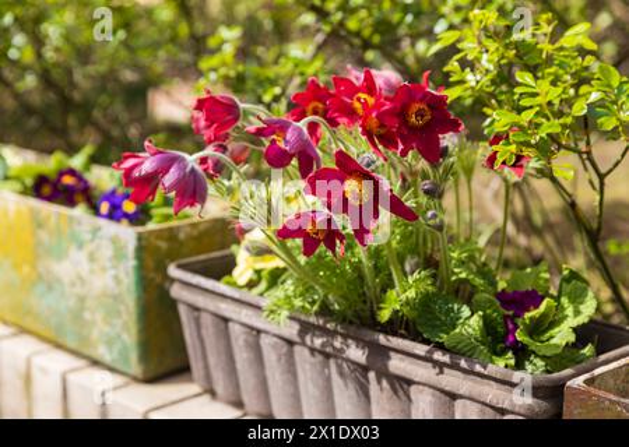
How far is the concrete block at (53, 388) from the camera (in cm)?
158.5
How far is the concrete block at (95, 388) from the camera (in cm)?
153.2
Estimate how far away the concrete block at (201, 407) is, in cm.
145.8
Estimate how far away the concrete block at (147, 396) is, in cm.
149.1
